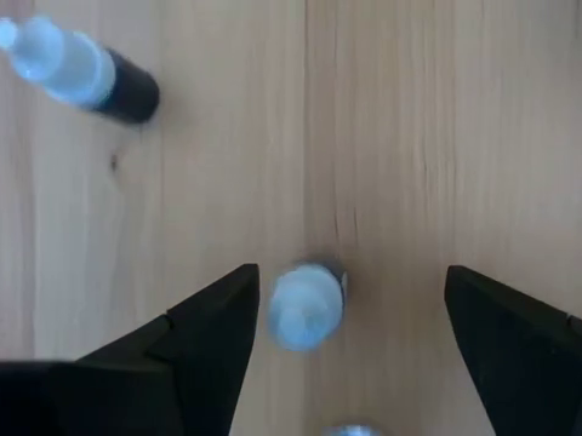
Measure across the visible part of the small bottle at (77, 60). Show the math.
Physical span ~ 1.7 cm
Opposite edges: (56, 98), (90, 39)
Span in pixels = sqrt((90 - 56)**2 + (98 - 39)**2) = 68 px
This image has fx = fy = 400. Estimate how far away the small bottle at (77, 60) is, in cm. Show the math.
Depth = focal length * physical span / span in pixels = 400 * 1.7 / 68 = 10.0 cm
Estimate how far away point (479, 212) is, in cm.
12.0
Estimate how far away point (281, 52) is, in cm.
12.6
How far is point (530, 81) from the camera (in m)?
0.12
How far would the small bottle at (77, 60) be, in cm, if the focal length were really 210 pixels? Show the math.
Depth = focal length * physical span / span in pixels = 210 * 1.7 / 68 = 5.2 cm
